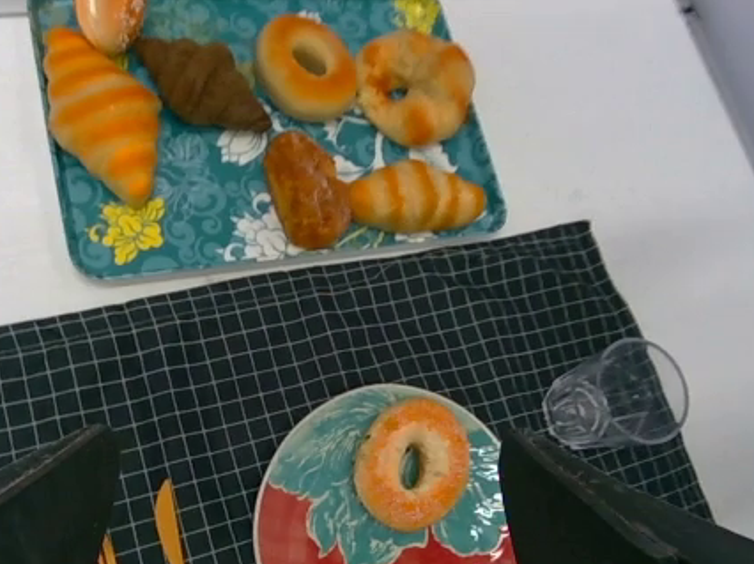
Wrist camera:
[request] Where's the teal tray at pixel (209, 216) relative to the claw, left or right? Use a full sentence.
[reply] From the hand's current position, the teal tray at pixel (209, 216) is to the left.
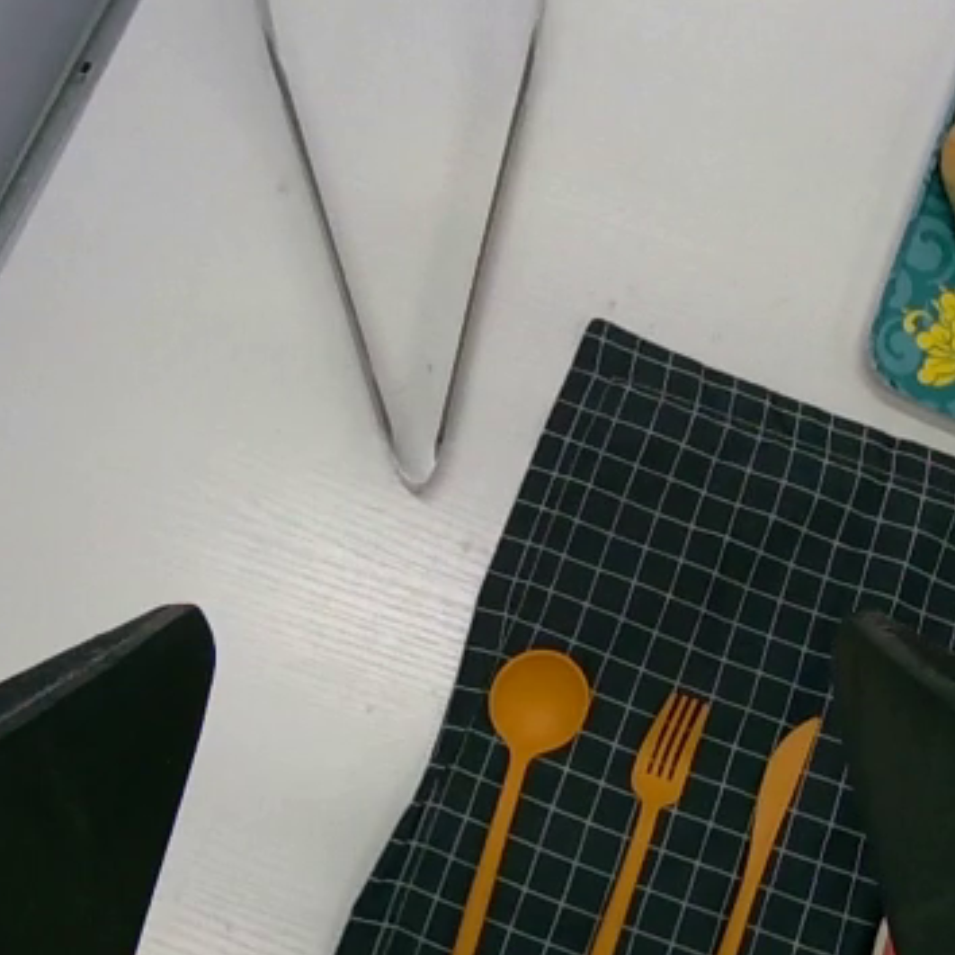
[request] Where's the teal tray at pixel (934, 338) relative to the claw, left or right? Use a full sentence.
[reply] From the hand's current position, the teal tray at pixel (934, 338) is to the right.
